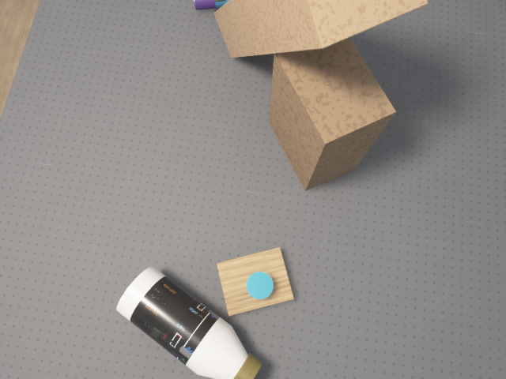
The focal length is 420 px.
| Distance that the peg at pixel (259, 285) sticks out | 12 millimetres |
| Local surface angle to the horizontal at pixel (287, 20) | 90° |
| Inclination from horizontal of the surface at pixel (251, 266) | 0° |
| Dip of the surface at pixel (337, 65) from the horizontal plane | 0° |
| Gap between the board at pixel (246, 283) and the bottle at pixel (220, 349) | 7 millimetres |
